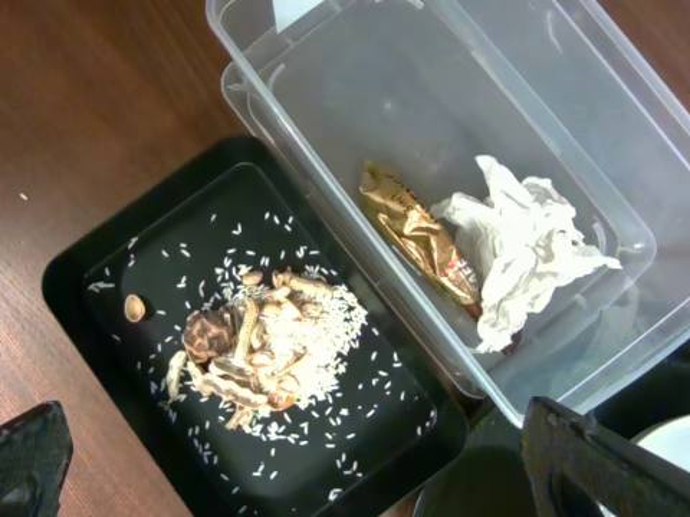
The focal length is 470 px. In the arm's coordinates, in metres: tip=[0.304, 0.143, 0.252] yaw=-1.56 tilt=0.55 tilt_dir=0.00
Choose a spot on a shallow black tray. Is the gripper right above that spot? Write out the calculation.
Shallow black tray: pixel (230, 187)
Going straight down, the gripper lands at: (298, 338)
Offset right in the image ≈ -0.053 m
Offset up in the image ≈ 0.115 m
Image right, in the arm's axes = (cos(yaw), sin(yaw)) = (cos(-1.56), sin(-1.56)) = (0.011, -1.000)
Image up, in the arm's axes = (-sin(yaw), cos(yaw)) = (1.000, 0.011)
Move = offset right × image right + offset up × image up = -0.053 × (0.011, -1.000) + 0.115 × (1.000, 0.011) = (0.114, 0.054) m
New position = tip + move = (0.304, 0.143) + (0.114, 0.054) = (0.418, 0.197) m
Length of the move = √(0.114² + 0.054²) = 0.126 m
Lined up (within 0.02 m)? 0.126 ≥ 0.02, so no
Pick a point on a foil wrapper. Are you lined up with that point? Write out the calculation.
Foil wrapper: pixel (403, 220)
Going straight down, the gripper lands at: (298, 338)
Offset right in the image ≈ 0.075 m
Offset up in the image ≈ 0.085 m
Image right, in the arm's axes = (cos(yaw), sin(yaw)) = (cos(-1.56), sin(-1.56)) = (0.011, -1.000)
Image up, in the arm's axes = (-sin(yaw), cos(yaw)) = (1.000, 0.011)
Move = offset right × image right + offset up × image up = 0.075 × (0.011, -1.000) + 0.085 × (1.000, 0.011) = (0.086, -0.074) m
New position = tip + move = (0.304, 0.143) + (0.086, -0.074) = (0.390, 0.069) m
Length of the move = √(0.086² + (-0.074)²) = 0.113 m
Lined up (within 0.02 m)? 0.113 ≥ 0.02, so no
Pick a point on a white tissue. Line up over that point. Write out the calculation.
White tissue: pixel (518, 237)
Going straight down, the gripper lands at: (298, 338)
Offset right in the image ≈ 0.148 m
Offset up in the image ≈ 0.070 m
Image right, in the arm's axes = (cos(yaw), sin(yaw)) = (cos(-1.56), sin(-1.56)) = (0.011, -1.000)
Image up, in the arm's axes = (-sin(yaw), cos(yaw)) = (1.000, 0.011)
Move = offset right × image right + offset up × image up = 0.148 × (0.011, -1.000) + 0.070 × (1.000, 0.011) = (0.072, -0.147) m
New position = tip + move = (0.304, 0.143) + (0.072, -0.147) = (0.376, -0.004) m
Length of the move = √(0.072² + (-0.147)²) = 0.164 m
Lined up before the move (within 0.02 m)? 0.164 ≥ 0.02, so no
